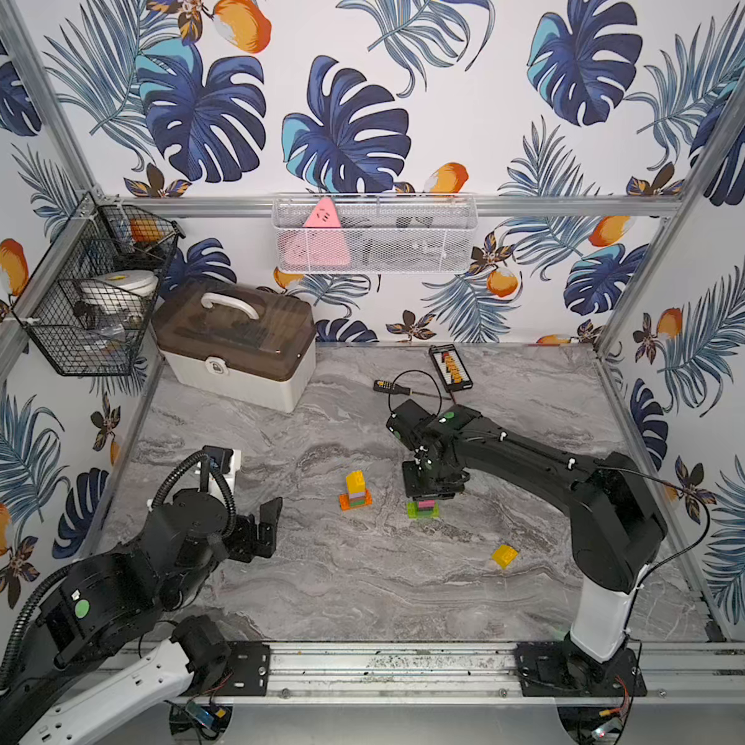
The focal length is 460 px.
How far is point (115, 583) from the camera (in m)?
0.445
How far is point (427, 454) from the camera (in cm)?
67.8
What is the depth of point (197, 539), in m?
0.454
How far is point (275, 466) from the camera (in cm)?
100.4
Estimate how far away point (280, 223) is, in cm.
96.6
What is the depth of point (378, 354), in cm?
122.1
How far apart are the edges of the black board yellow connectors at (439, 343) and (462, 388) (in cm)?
14.2
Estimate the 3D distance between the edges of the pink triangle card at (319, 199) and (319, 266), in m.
0.126
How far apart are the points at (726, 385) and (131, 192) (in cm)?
120.7
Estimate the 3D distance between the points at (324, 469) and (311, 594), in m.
0.257
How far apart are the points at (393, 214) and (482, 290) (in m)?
0.319
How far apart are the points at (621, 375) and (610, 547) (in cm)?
86.3
